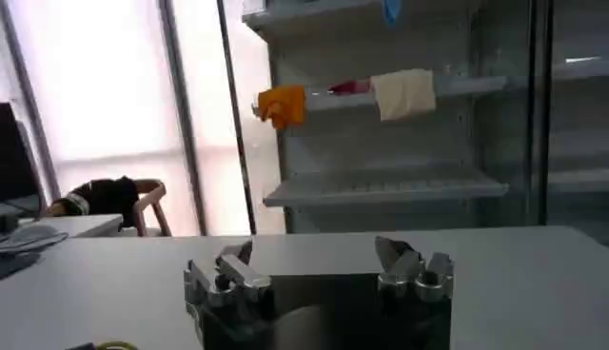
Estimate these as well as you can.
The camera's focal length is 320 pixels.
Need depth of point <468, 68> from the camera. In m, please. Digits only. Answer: 1.36
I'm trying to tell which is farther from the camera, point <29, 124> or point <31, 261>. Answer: point <29, 124>
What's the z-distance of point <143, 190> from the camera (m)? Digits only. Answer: 1.97
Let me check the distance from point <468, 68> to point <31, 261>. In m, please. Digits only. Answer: 1.62
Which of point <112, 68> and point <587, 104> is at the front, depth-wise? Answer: point <587, 104>
